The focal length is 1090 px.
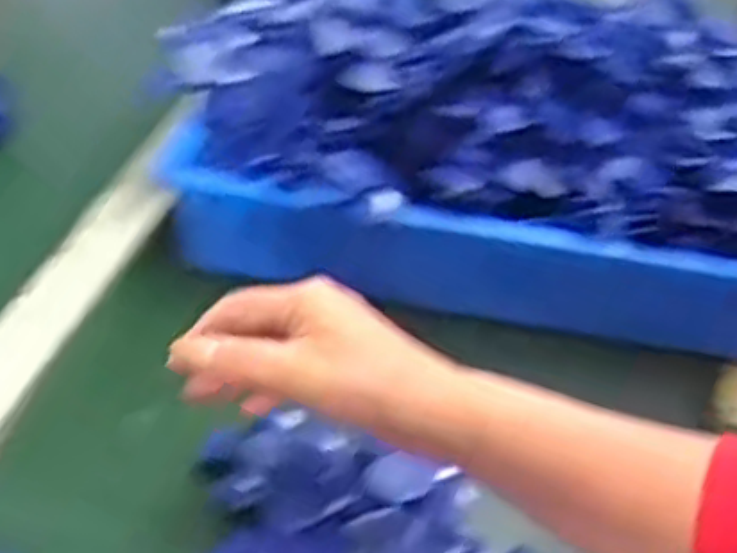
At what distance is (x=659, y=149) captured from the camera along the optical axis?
2.000 ft

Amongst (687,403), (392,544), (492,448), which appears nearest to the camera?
(492,448)

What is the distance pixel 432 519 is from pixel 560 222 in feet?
0.612

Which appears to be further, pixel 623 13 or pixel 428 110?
pixel 623 13

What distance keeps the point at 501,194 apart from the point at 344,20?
14.6 cm

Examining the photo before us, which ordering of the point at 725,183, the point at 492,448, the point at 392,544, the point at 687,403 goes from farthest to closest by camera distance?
1. the point at 687,403
2. the point at 725,183
3. the point at 392,544
4. the point at 492,448

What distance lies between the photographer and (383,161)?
2.051 feet

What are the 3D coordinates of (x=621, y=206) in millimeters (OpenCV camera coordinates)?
(144, -40, 609)

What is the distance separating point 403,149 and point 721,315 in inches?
8.27

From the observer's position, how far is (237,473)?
0.553 metres

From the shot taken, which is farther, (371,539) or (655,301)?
(655,301)

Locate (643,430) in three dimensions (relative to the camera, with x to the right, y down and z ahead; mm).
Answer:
(116, 65, 454)

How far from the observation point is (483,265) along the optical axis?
63.3 cm

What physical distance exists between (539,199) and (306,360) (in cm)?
21.6

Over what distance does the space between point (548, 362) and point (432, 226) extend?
0.130 meters

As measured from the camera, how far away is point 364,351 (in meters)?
0.463

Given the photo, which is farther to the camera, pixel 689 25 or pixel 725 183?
pixel 689 25

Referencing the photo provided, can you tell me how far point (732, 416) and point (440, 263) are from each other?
7.51 inches

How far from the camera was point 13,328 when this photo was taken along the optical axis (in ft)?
2.085

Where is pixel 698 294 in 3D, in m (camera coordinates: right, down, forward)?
(0.190, 0.010, 0.616)

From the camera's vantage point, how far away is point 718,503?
0.431 meters

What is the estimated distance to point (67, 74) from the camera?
3.679ft

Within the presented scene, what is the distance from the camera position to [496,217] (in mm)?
619
